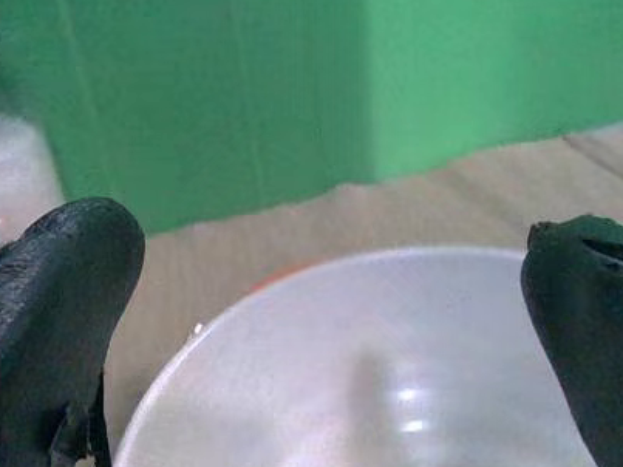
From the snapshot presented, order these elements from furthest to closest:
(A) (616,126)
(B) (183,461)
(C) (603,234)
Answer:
(A) (616,126), (B) (183,461), (C) (603,234)

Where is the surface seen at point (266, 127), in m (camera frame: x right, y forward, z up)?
(-0.026, 0.361, 0.061)

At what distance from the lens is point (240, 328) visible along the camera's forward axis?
20.8 centimetres

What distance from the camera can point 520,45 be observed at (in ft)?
1.304

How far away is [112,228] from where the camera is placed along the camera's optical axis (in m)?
0.092

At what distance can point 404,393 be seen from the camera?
0.721 feet

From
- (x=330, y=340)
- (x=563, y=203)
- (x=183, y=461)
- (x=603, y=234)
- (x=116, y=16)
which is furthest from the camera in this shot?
(x=563, y=203)

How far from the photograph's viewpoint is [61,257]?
0.252ft

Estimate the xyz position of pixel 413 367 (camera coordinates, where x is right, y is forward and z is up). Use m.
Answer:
(0.035, 0.222, -0.046)

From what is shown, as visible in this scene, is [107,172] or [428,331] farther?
[107,172]

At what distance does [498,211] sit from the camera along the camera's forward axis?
37.9 centimetres

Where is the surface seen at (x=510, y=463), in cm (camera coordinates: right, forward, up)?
(6.1, 20.1, -7.0)

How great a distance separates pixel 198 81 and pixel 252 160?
0.058m

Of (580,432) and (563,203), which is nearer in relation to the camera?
(580,432)

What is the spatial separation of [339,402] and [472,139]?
0.832 feet

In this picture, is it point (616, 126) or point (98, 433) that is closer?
point (98, 433)

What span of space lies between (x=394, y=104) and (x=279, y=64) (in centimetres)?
8.1

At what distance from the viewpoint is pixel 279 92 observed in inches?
13.93

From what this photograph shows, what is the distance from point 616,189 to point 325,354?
0.260 m

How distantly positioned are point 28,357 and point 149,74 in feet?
0.922

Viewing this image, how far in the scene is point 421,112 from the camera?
0.394 m

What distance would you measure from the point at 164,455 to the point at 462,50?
0.301 metres

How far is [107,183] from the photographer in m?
0.344
